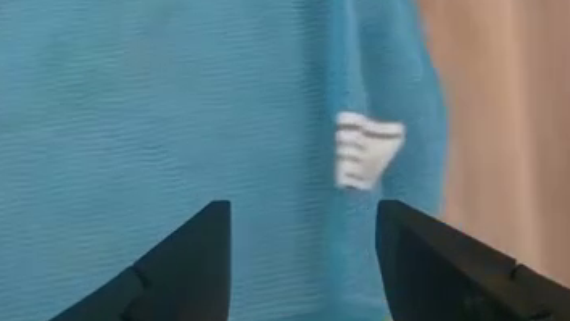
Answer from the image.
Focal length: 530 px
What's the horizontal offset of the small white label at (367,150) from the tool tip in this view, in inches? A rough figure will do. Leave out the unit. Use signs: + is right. 1
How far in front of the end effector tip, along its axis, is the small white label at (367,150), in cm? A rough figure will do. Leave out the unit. 6
